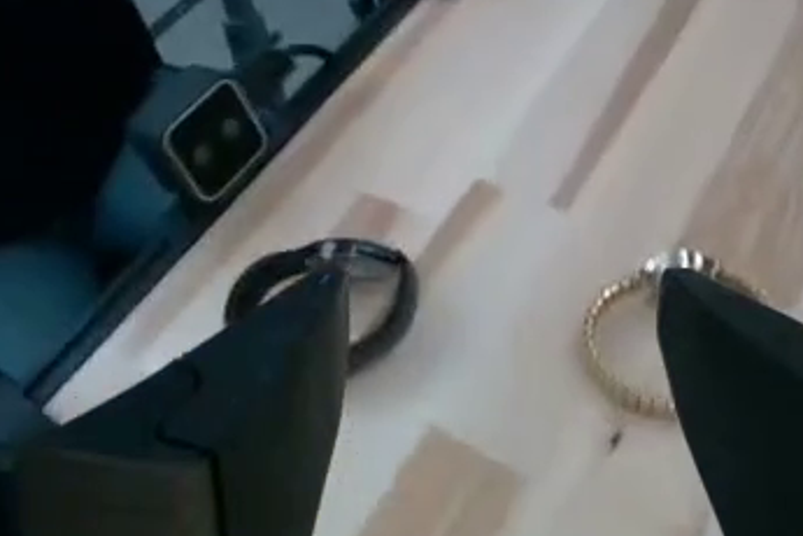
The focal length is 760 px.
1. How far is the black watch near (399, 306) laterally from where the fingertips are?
Left 0.023 metres
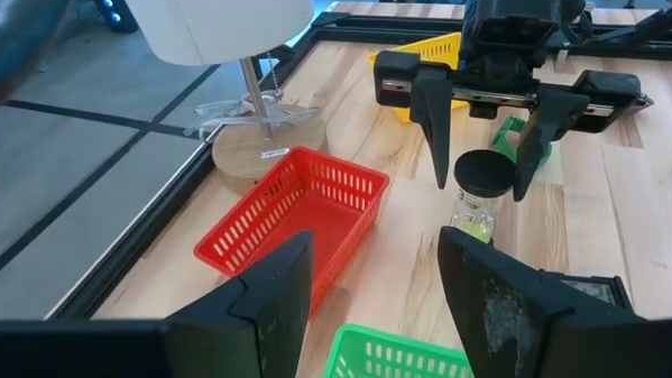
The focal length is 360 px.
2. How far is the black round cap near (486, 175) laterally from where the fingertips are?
Right 0.094 metres
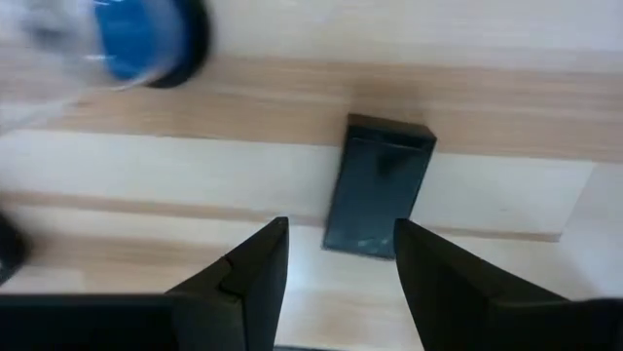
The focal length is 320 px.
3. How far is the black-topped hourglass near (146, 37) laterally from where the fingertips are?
Left 0.062 metres
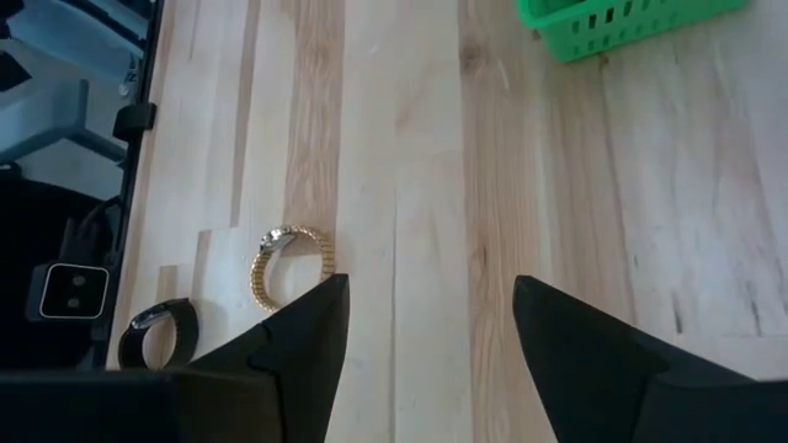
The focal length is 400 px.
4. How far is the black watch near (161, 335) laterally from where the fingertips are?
Left 0.196 metres
